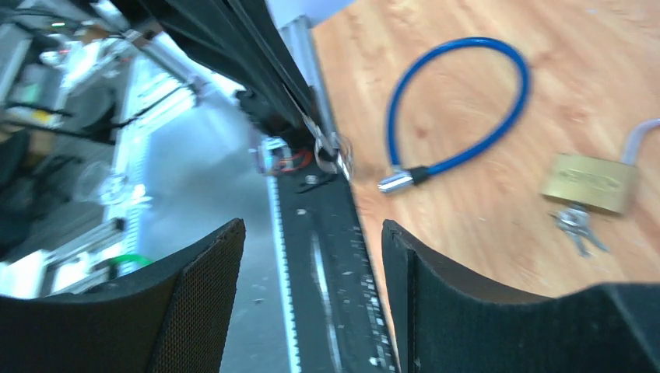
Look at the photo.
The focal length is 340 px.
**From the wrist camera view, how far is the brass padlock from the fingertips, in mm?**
318 millimetres

